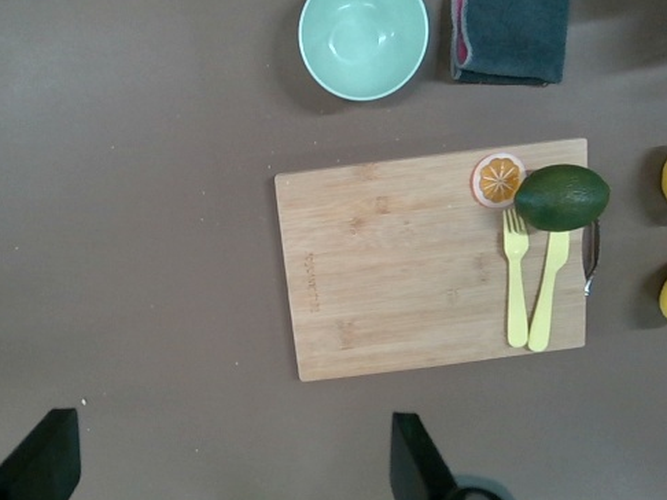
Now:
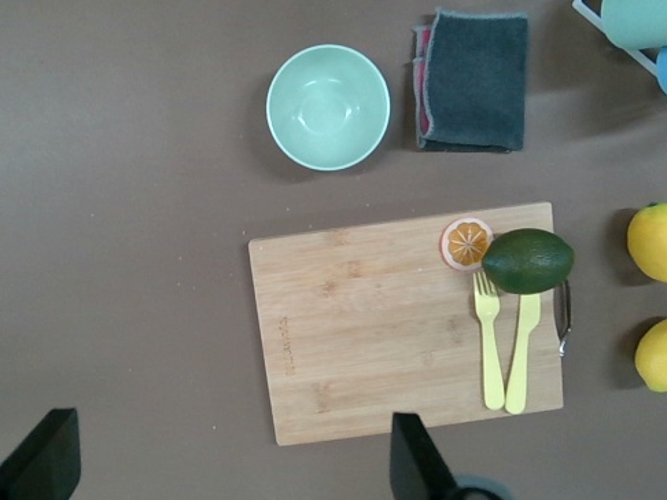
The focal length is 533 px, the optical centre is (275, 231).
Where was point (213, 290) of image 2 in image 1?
[237, 226]
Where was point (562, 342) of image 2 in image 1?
[587, 281]
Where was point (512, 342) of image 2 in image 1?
[538, 281]
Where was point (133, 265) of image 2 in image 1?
[155, 200]
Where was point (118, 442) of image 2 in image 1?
[141, 378]
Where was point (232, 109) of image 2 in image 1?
[259, 35]
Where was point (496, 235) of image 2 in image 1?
[529, 172]
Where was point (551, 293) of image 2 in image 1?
[580, 231]
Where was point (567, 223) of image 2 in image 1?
[601, 160]
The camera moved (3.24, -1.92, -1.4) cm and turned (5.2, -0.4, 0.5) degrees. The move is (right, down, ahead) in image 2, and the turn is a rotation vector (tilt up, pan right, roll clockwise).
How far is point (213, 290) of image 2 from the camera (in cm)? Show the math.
Match in image 1: (237, 226)
Lens distortion: small
With the camera's turn undone = (237, 226) rotated by (-5.2, 0.4, -0.5) degrees = (241, 275)
Parallax in x = 241 − 213 = 28 px
Pixels from centre = 241 − 275 = -34 px
Depth = (focal length × move right − pixels from centre × move ahead) / parallax = (533 × 3.24 − (-34) × (-1.4)) / 28 = (1726.92 − 47.6) / 28 = 1679.32 / 28 = 60.0 cm
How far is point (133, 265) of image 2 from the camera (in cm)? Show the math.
Match in image 1: (155, 200)
Lens distortion: small
With the camera's turn undone = (155, 200) rotated by (-5.2, 0.4, -0.5) degrees = (159, 249)
Parallax in x = 159 − 133 = 26 px
Pixels from centre = 159 − 275 = -116 px
Depth = (focal length × move right − pixels from centre × move ahead) / parallax = (533 × 3.24 − (-116) × (-1.4)) / 26 = (1726.92 − 162.4) / 26 = 1564.52 / 26 = 60.2 cm
